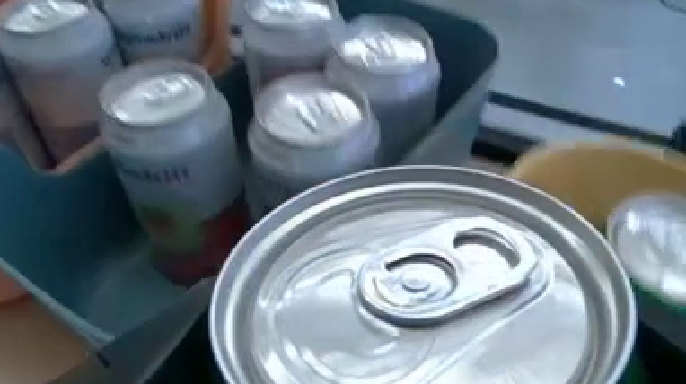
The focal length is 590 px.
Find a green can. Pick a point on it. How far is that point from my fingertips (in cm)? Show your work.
Where the fingertips would meet: at (428, 313), depth: about 10.9 cm
Green can: at (424, 361), depth: about 7.7 cm
Ahead = object depth - fingertip depth = 7.7 - 10.9 = -3.2 cm
Right of the fingertips: about -0.4 cm
Down from the fingertips: about 0.1 cm
Total distance = sqrt(ahead^2 + right^2 + down^2) = sqrt((-3.2)^2 + (-0.4)^2 + 0.1^2) = 3.2 cm
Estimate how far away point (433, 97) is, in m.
0.328
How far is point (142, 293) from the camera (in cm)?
36.0
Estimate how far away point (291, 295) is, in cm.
8.6
